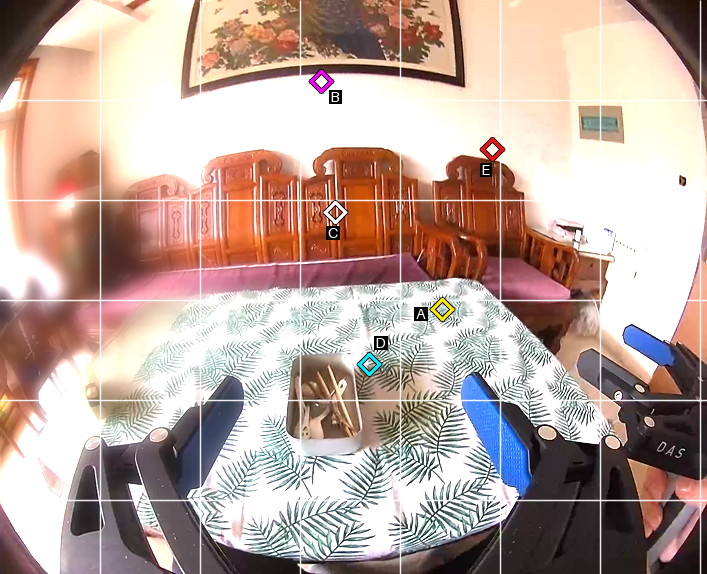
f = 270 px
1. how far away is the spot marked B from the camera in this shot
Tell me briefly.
Roughly 122.0 cm.
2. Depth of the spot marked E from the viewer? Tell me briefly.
Roughly 144.5 cm from the viewpoint.
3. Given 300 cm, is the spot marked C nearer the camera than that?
Yes
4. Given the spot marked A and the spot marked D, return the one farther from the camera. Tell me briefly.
The spot marked A.
